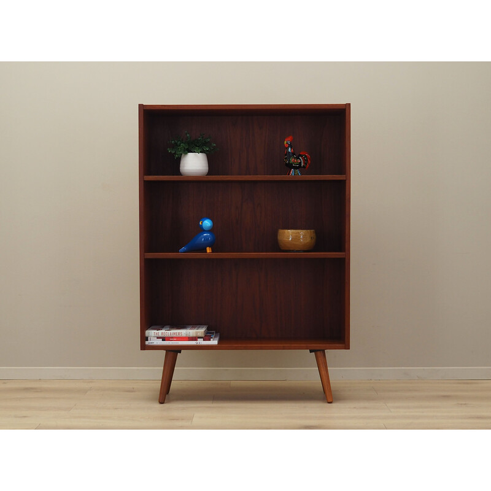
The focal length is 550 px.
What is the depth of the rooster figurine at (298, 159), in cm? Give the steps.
Opposite edges: (291, 136), (291, 175)
True span ≈ 22.0 cm
Span in pixels = 175 − 136 = 39 px
Distance from the camera = focal length × true span / span in pixels = 550 × 22.0 / 39 = 310.3 cm
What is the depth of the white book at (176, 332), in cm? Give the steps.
Opposite edges: (145, 331), (207, 331)
True span ≈ 33.1 cm
Span in pixels = 207 − 145 = 62 px
Distance from the camera = focal length × true span / span in pixels = 550 × 33.1 / 62 = 293.6 cm
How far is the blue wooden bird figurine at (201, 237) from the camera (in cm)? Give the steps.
Opposite edges: (206, 217), (181, 252)
True span ≈ 23.7 cm
Span in pixels = √((206 − 181)² + (252 − 217)²) = 43 px
Distance from the camera = focal length × true span / span in pixels = 550 × 23.7 / 43 = 303.1 cm
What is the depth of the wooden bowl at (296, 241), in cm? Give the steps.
Opposite edges: (277, 239), (316, 239)
True span ≈ 21.2 cm
Span in pixels = 316 − 277 = 39 px
Distance from the camera = focal length × true span / span in pixels = 550 × 21.2 / 39 = 299.0 cm
